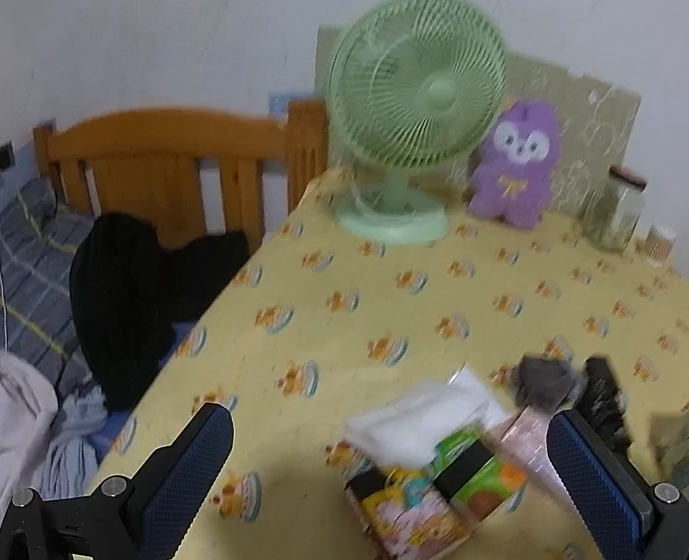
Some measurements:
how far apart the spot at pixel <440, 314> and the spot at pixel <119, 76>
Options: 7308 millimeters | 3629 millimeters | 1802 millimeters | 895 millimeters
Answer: 895 millimeters
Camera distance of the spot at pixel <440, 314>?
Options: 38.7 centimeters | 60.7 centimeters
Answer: 38.7 centimeters
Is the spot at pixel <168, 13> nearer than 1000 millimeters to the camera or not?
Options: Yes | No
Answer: Yes
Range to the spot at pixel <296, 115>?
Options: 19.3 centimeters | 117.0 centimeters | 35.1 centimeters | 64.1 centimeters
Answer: 64.1 centimeters
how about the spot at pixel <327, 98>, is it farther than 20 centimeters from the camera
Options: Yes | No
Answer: Yes
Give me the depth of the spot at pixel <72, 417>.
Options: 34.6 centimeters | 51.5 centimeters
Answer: 51.5 centimeters
